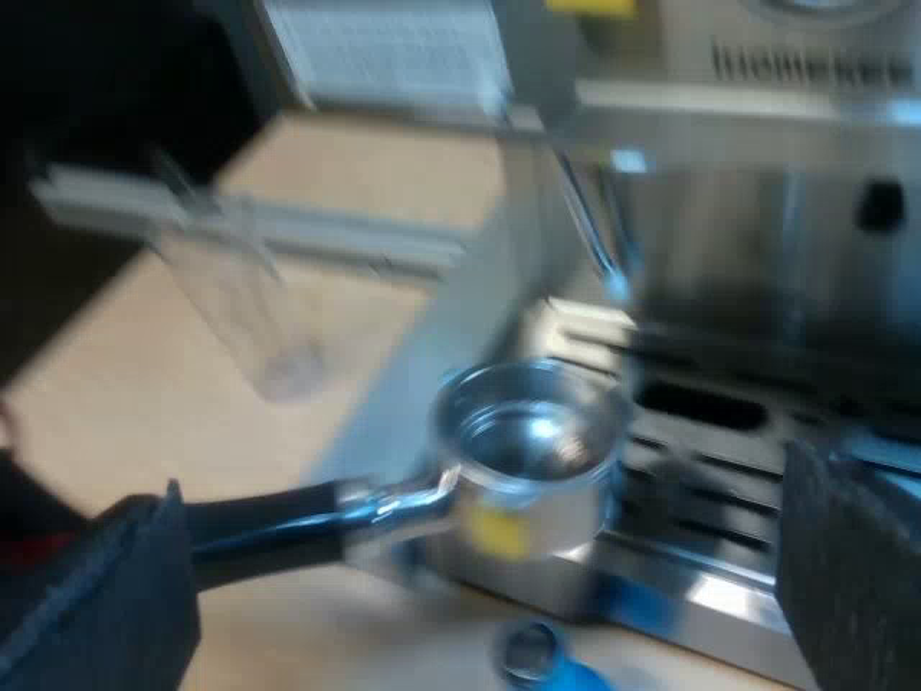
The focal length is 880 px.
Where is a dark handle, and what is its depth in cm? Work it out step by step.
Location: (253, 536)
Edge pixels: (261, 497), (272, 571)
Span in the image = √((272 - 261)² + (571 - 497)²) = 75 px
True span ≈ 2.2 cm
Distance from the camera = focal length × true span / span in the image = 880 × 2.2 / 75 = 25.8 cm
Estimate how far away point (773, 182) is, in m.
0.324
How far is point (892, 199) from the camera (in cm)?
30.7
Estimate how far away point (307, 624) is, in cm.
41.8
